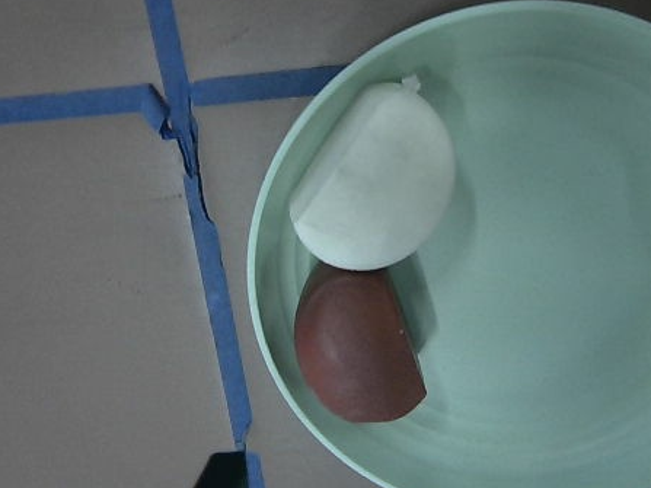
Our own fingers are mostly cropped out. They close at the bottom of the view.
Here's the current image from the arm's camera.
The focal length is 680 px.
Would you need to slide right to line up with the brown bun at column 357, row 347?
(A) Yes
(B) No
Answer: B
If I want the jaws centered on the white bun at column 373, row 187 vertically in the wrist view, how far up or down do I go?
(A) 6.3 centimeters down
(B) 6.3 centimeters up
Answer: B
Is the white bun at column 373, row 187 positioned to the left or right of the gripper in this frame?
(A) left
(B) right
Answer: A
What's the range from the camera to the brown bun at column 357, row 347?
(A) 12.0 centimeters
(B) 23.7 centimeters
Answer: B
